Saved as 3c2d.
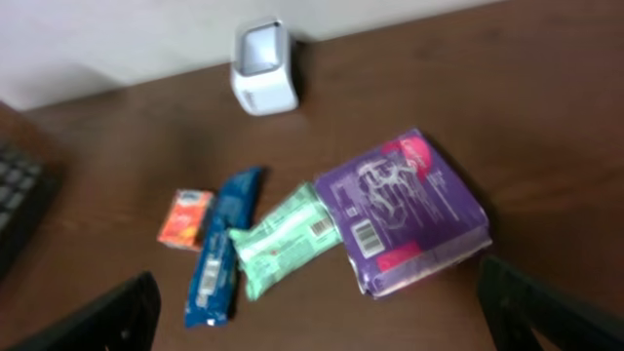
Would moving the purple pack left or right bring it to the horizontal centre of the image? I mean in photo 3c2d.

left

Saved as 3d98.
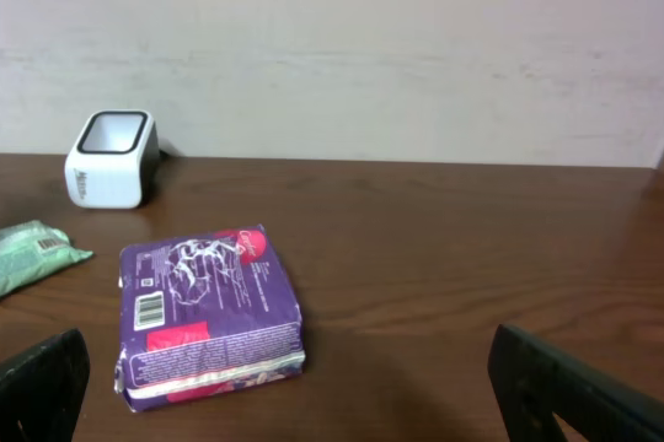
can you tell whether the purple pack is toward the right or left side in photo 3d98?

left

